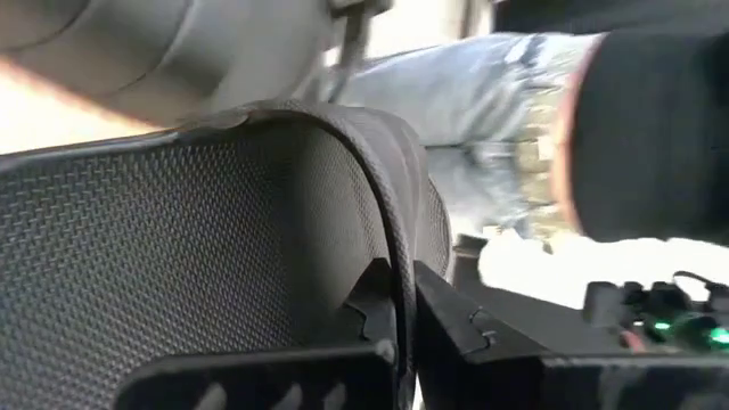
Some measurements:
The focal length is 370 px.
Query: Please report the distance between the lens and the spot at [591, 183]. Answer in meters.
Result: Approx. 0.497 meters.
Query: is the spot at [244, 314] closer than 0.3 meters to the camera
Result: Yep.
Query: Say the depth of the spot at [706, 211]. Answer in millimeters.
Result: Approx. 440 millimeters.
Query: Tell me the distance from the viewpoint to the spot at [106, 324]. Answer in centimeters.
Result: Approx. 11.4 centimeters.
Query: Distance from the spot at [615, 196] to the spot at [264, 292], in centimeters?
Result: Approx. 51.3 centimeters.
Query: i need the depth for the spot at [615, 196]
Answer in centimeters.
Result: Approx. 49.0 centimeters.
